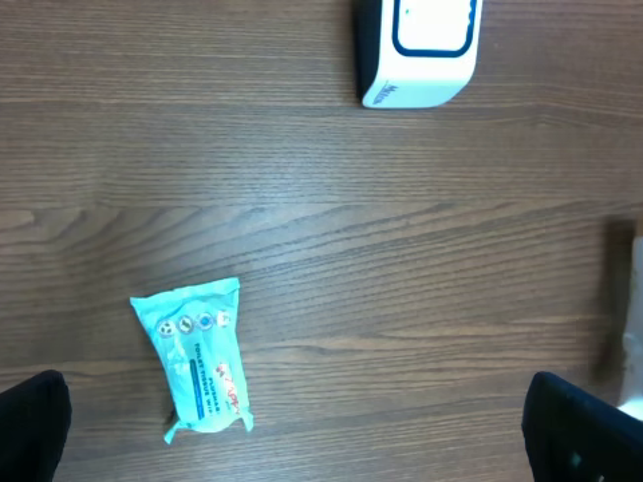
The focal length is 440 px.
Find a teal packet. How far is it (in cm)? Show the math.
Position in the image: (188, 315)
Edge pixels: (184, 288), (213, 431)
Size in the image = sqrt((213 - 184)^2 + (431 - 288)^2) = 146 px
Actual size ≈ 11.7 cm
Distance = focal length * actual size / size in the image = 440 * 11.7 / 146 = 35.3 cm
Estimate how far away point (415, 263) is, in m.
0.416
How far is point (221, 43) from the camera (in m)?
0.385
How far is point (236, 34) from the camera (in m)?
0.388
